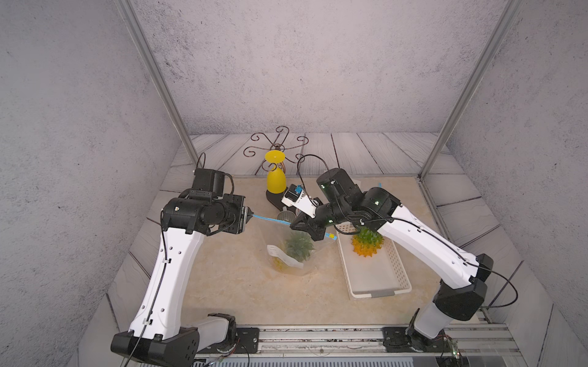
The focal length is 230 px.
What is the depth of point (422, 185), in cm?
123.7
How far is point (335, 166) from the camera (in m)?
1.229
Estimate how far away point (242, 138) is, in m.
1.094
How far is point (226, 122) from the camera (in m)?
1.035
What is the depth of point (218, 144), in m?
1.123
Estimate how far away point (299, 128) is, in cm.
106.3
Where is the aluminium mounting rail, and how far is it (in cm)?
(289, 341), 75.9 cm
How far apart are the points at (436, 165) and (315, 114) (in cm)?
67.4
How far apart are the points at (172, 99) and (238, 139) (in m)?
0.302
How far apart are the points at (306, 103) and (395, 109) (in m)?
0.383
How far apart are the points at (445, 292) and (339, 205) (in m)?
0.278
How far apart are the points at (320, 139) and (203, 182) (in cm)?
71.7
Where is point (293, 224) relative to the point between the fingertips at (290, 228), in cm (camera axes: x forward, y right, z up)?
-2.1, 0.8, 1.4
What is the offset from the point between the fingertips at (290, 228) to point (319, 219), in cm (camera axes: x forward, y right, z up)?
-8.1, 7.4, 3.3
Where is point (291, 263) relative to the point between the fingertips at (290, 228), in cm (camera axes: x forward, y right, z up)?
10.6, -0.4, -13.0
